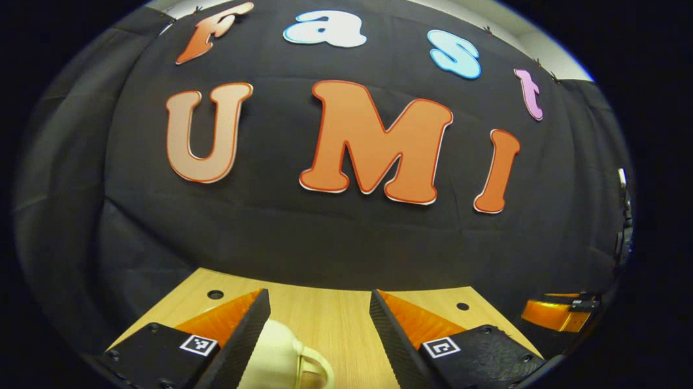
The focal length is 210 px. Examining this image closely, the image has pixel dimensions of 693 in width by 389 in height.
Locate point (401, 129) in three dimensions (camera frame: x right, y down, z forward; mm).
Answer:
(125, -164, 436)

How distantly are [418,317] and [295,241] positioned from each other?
0.479m

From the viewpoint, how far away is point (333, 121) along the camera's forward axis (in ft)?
1.401

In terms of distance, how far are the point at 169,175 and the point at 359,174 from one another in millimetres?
538

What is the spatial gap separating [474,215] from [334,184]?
412 mm

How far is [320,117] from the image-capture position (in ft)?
1.404

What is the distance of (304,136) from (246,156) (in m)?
0.151

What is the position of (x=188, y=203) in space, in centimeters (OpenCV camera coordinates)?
(-44.9, 2.1, 47.5)

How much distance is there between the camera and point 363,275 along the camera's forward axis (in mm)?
559

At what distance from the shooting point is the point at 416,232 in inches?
20.79

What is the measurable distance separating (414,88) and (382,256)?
48.8 cm

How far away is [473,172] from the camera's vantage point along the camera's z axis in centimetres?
48.8

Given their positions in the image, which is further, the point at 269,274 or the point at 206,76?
the point at 269,274

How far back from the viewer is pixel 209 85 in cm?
37.8

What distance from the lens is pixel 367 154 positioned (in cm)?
44.9

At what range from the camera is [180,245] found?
0.506 m

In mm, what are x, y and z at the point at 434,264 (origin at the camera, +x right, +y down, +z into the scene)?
(272, 230, 561)

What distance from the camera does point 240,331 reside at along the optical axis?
0.067m

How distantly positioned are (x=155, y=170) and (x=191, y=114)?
23.1cm
